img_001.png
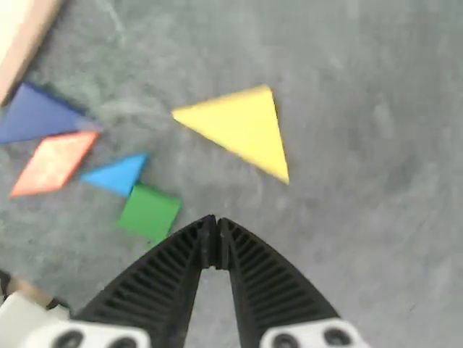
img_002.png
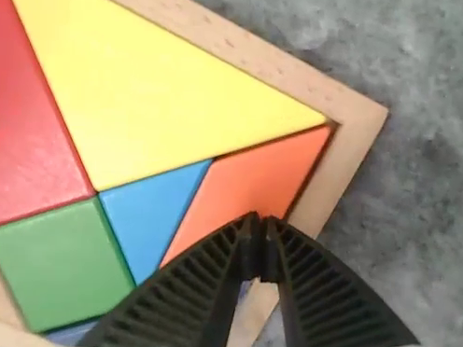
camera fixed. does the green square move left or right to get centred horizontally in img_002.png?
right
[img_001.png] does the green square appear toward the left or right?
left
